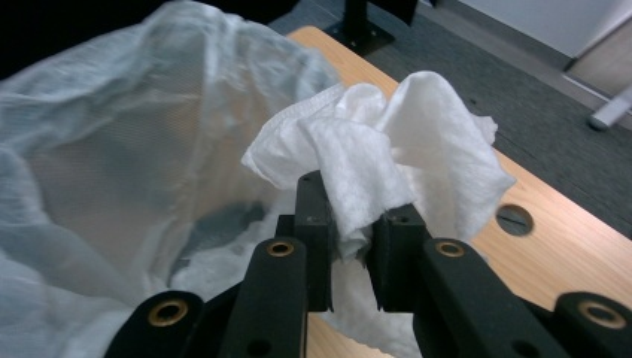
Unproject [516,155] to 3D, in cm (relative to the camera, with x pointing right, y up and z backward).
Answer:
(79.0, 9.3, -125.9)

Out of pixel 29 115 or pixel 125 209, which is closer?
pixel 29 115

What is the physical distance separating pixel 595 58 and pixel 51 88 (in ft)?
6.879

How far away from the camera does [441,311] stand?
0.201ft

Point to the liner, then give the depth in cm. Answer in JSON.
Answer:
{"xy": [112, 149], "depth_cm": 29.7}

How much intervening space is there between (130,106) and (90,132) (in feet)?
0.127

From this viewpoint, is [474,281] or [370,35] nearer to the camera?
[474,281]

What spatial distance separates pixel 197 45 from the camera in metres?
0.264

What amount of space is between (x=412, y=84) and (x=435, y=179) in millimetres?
33

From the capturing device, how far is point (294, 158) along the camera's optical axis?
123mm

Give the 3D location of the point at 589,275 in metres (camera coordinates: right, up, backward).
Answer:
(0.343, -0.119, -0.401)

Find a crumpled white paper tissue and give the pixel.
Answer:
(388,160)

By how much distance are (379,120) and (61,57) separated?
25.5cm

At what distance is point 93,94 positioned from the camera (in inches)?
9.83

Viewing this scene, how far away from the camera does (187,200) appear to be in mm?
398

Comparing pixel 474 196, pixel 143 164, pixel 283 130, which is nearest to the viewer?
pixel 474 196

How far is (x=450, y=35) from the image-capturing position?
169.0 cm

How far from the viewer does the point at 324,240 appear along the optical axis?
0.079 metres

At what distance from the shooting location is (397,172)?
0.091 metres

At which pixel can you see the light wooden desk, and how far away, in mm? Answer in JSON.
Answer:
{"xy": [567, 246], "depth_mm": 421}
